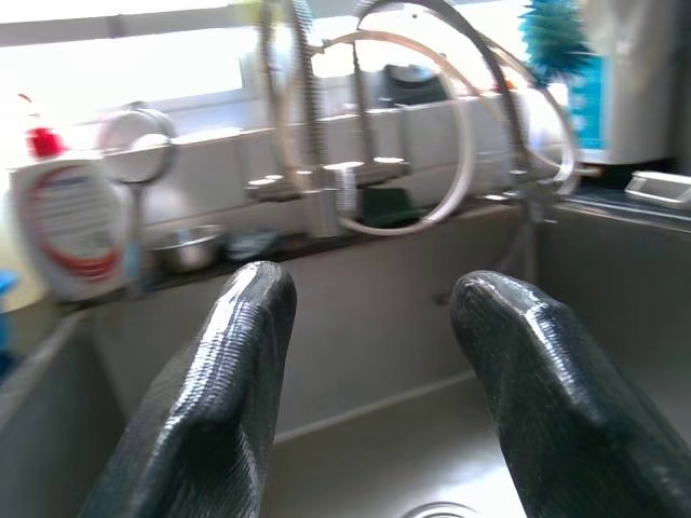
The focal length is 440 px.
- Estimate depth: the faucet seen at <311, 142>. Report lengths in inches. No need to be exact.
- 12in.
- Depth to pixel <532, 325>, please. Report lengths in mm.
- 70mm.
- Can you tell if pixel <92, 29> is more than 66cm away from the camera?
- No.
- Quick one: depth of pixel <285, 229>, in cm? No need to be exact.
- 52cm.
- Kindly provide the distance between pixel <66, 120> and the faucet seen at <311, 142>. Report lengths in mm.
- 298mm.
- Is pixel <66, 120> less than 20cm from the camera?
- No.
